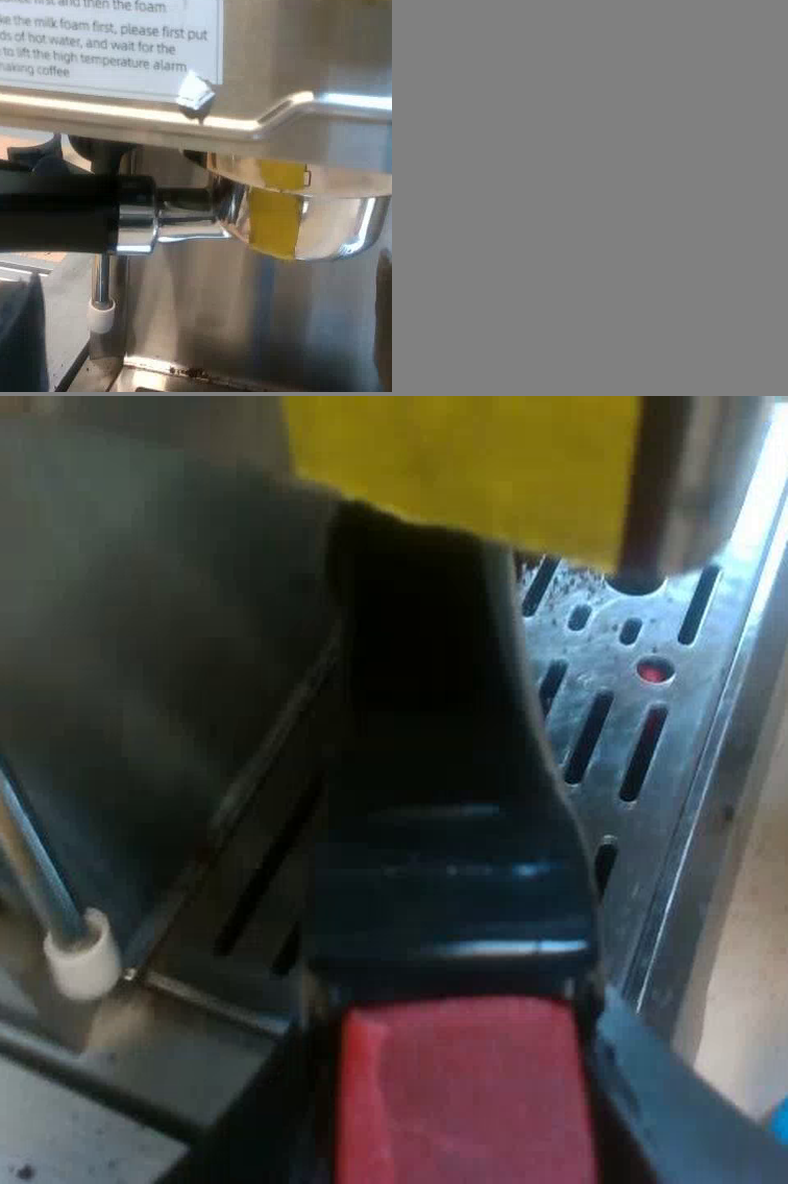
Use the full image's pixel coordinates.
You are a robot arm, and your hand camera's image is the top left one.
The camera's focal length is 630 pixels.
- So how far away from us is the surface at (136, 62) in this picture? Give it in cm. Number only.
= 14.4
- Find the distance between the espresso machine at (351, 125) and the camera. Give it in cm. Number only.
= 13.8
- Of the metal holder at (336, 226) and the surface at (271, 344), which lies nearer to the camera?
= metal holder at (336, 226)
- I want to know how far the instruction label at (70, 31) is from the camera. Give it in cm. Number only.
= 14.5
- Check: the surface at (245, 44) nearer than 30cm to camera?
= Yep.
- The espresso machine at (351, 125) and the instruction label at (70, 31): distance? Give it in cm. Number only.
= 6.6
